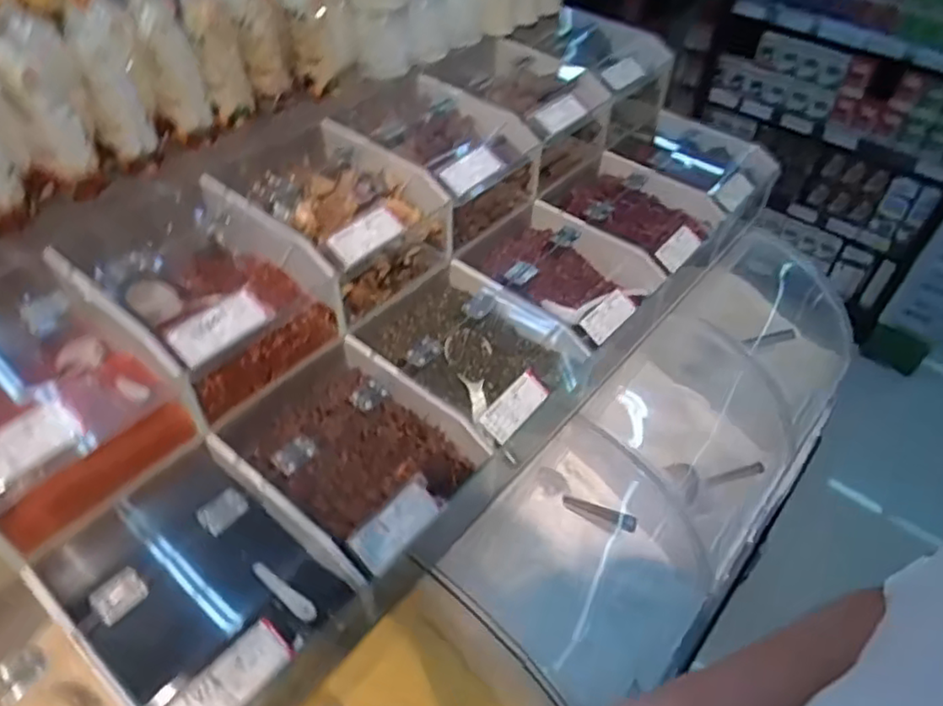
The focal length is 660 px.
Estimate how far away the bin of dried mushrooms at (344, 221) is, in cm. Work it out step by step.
Opposite edges: (265, 147), (405, 292)
Actual size ~ 26.8 cm
Size in pixels = sqrt((405 - 265)**2 + (292 - 147)**2) = 202 px
Depth = focal length * actual size / size in pixels = 660 * 26.8 / 202 = 87.6 cm
